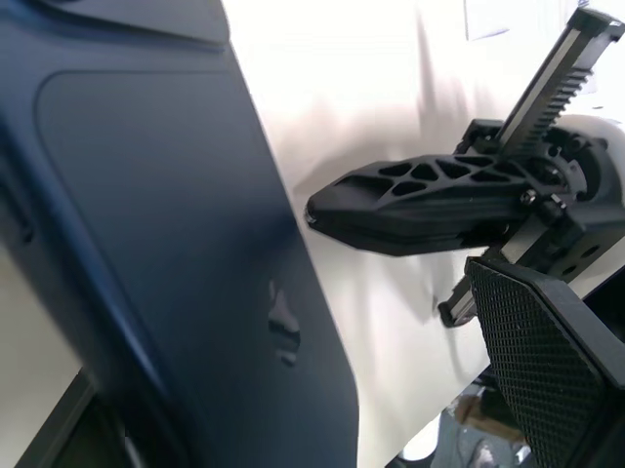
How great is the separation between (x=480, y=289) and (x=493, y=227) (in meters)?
0.039

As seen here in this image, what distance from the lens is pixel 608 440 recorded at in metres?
0.057

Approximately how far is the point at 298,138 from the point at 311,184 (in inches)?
0.61

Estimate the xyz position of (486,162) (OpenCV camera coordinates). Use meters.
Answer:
(0.064, -0.027, 0.138)

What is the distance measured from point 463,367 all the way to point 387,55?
0.568 ft

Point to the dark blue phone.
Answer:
[166, 245]

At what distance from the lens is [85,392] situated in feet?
0.214

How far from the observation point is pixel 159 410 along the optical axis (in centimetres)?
6.5

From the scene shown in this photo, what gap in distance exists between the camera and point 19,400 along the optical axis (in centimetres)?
8.0

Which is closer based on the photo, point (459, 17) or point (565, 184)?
point (565, 184)

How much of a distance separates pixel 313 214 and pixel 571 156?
0.336 ft

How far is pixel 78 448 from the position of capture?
59 mm

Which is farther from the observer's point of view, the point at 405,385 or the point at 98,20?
the point at 405,385

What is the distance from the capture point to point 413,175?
131 millimetres

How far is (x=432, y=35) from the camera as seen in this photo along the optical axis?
0.176m

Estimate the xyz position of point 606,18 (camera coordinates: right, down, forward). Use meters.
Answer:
(0.093, -0.069, 0.119)

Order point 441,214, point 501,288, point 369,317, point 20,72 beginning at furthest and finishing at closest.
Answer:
point 369,317 → point 441,214 → point 501,288 → point 20,72

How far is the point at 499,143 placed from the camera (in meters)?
0.145
